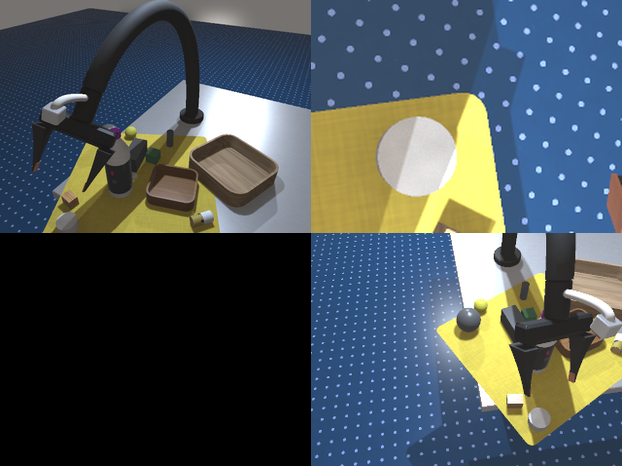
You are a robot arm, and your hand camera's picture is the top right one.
[request] Give the depth of the point at <490, 49> relative to the camera. I need it in m. Number only.
[reply] 1.012
[request] From where this photo was taken, how far away is the point at <364, 167>? I need it in m. Number only.
[reply] 0.296
[request] Kindly provide the distance between the point at <585, 13> and the cylinder @ <417, 156>. I need it in m. Number only.
[reply] 0.887
[request] Which one is more distant from the lens: the point at <569, 96> or the point at <332, 146>?
[reply] point at <569, 96>
[request] what is distance of the point at <322, 149> to the camera
I need it in m. Number only.
[reply] 0.291
[request] Depth reading at the cylinder @ <417, 156>? I need it in m. Number only.
[reply] 0.282
[request] please estimate depth for the point at <335, 50>
I need it in m. Number only.
[reply] 0.934
[request] How far is the point at <364, 167> away from the point at <332, 146>? I need it in m. Number only.
[reply] 0.023
